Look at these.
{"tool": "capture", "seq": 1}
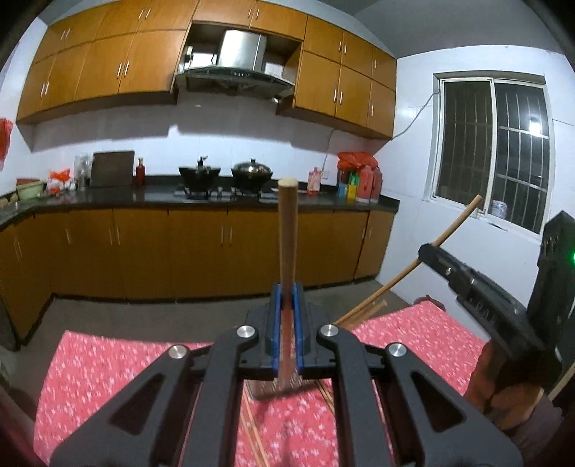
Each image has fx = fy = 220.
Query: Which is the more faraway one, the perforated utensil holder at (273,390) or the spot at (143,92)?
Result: The spot at (143,92).
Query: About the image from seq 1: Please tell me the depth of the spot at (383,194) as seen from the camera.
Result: 210 centimeters.
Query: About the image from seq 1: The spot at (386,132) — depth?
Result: 185 centimeters.
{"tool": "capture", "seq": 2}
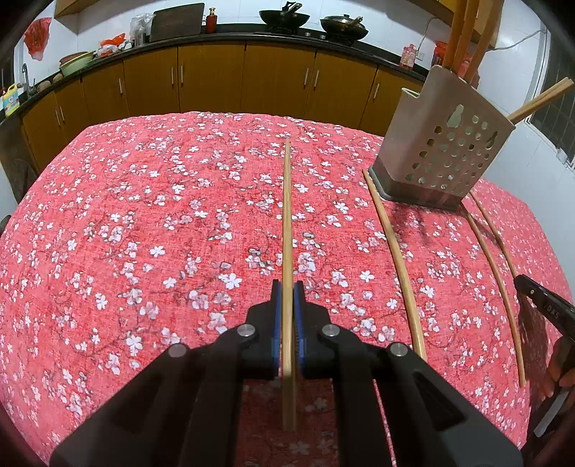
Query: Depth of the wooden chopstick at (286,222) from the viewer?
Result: 16 centimeters.
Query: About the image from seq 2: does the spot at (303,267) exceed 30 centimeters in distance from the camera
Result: No.
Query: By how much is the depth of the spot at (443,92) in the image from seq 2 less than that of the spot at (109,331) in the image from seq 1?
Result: 83 centimeters.
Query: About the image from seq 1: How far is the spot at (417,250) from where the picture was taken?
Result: 173 centimeters.
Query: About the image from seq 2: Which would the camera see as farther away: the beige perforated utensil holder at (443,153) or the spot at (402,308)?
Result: The beige perforated utensil holder at (443,153).
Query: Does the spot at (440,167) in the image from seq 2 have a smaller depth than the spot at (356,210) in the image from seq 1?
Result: Yes.
